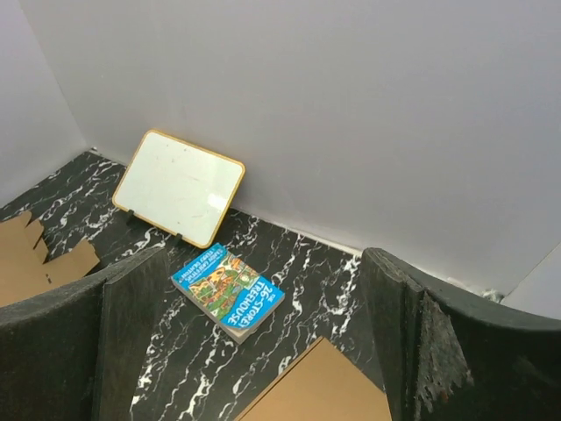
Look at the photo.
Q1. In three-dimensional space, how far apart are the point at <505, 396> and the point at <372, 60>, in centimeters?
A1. 56.0cm or so.

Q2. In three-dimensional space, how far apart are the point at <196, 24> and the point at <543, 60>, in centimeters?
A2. 55.2cm or so.

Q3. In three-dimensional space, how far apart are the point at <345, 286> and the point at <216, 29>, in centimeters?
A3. 56.2cm or so.

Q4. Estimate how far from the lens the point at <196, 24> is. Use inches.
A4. The depth is 24.8in.

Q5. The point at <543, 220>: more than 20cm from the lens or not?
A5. Yes

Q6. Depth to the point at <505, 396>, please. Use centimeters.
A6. That's 6.2cm.

